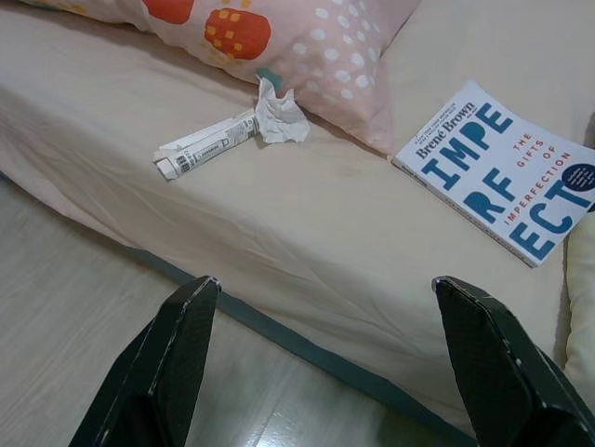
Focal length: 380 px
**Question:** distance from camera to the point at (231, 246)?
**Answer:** I'd say 43.7 centimetres.

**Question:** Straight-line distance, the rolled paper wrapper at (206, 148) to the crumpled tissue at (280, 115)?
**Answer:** ~9.9 centimetres

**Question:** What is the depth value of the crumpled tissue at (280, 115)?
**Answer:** I'd say 45.8 centimetres.

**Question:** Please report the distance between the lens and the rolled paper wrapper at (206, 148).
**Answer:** Around 42.9 centimetres.

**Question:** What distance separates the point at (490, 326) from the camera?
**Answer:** Its depth is about 8.1 centimetres.

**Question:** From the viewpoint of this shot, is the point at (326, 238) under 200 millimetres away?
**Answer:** no

